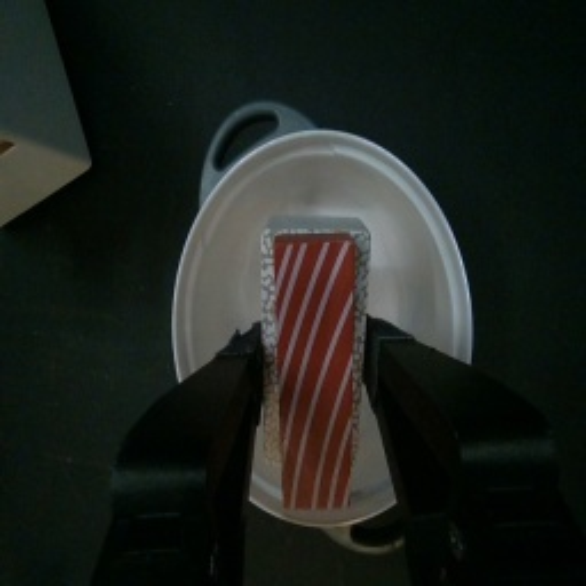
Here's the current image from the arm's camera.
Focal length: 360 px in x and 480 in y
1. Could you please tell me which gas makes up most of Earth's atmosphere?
Nitrogen makes up most of Earth's atmosphere.
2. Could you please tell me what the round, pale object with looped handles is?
It looks like a pot or similar bowl-shaped container with a handle on each side.
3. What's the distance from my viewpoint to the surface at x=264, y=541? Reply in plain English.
The surface at x=264, y=541 appears at a camera distance of 8.1 inches.
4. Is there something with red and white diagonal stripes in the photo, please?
Yes, there is an object with red and white diagonal stripes.
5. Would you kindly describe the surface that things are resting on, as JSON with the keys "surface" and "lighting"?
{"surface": "plain dark surface", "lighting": "dim"}
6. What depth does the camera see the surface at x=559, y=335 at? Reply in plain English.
Measured from the camera, the surface at x=559, y=335 is 6.9 inches away.
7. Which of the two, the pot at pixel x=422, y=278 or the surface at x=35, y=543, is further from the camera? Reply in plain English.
Of the pot at pixel x=422, y=278 and the surface at x=35, y=543, the more distant from the viewpoint is the surface at x=35, y=543.
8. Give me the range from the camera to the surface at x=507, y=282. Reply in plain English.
From the viewpoint of this photo, the surface at x=507, y=282 is 7.1 inches away.
